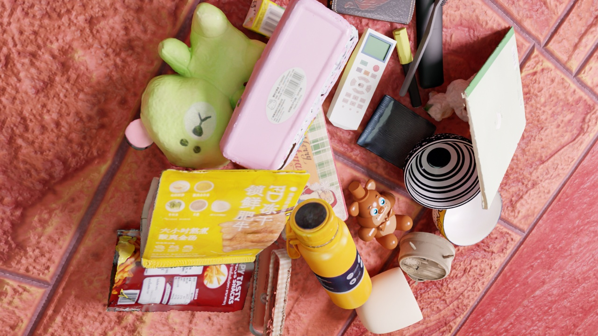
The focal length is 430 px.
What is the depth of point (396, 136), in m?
0.662
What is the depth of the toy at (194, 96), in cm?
53.4
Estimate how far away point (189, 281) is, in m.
0.598
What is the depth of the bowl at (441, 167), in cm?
66.3
